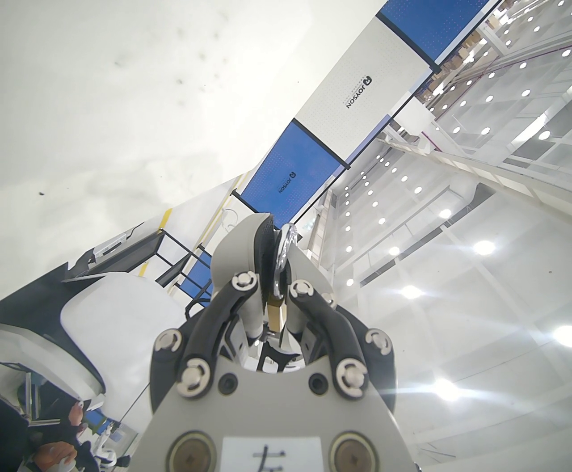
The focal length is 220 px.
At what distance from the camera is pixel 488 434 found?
13.732ft

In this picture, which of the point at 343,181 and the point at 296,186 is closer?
the point at 296,186

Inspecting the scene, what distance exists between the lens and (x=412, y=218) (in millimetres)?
9567

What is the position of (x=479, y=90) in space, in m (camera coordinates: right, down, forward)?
(9.580, -6.981, 9.185)

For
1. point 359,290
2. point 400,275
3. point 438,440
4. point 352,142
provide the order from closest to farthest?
point 352,142 < point 438,440 < point 400,275 < point 359,290

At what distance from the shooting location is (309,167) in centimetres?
307.7

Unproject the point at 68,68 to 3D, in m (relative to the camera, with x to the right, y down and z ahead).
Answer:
(-0.098, -0.079, 0.088)

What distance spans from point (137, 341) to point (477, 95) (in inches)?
583.82

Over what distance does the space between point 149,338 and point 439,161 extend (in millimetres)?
12819

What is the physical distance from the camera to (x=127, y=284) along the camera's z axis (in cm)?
43.8

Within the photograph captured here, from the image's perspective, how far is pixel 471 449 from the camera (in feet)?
14.068

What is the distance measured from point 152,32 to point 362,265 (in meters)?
11.121

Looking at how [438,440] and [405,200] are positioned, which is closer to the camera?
[438,440]

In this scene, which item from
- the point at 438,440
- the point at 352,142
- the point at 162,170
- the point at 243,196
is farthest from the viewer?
the point at 438,440

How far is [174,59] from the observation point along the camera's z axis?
0.442 ft

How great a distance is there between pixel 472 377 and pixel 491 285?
265.7cm

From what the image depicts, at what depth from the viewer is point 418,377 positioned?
6253mm

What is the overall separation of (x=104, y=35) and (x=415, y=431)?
8.701 m

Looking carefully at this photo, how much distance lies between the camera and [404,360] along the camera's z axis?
6.828 meters

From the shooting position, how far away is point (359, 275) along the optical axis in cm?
1014.7

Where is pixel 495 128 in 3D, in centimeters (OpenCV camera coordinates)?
(864.8, -432.6, 773.8)

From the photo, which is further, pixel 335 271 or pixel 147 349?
pixel 335 271

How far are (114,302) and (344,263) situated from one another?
11.448 m
